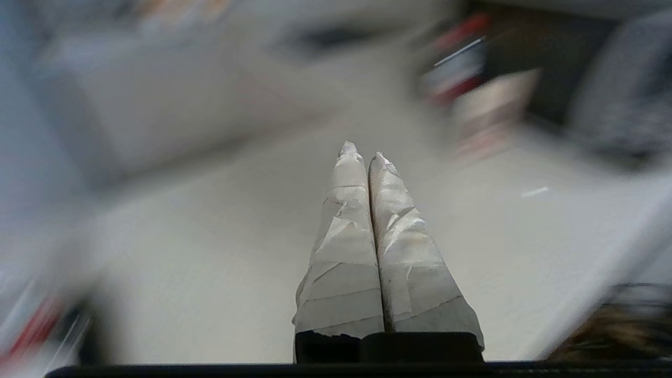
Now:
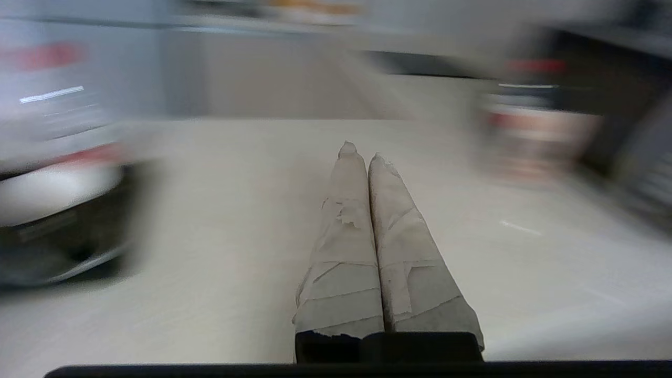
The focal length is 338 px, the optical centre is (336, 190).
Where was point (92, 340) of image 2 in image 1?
out of view
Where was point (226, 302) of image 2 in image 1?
out of view
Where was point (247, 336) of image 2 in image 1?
out of view
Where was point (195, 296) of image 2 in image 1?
out of view
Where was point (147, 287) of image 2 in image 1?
out of view
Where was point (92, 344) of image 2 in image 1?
out of view
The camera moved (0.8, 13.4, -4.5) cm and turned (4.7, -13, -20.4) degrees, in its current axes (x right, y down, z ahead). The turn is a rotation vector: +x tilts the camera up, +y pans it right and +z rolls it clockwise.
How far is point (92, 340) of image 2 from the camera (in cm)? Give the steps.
Match in image 1: out of view, so can't triangulate
Depth ~ 31.9 cm
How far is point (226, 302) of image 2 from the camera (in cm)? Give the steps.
Match in image 1: out of view, so can't triangulate
Depth ~ 37.0 cm
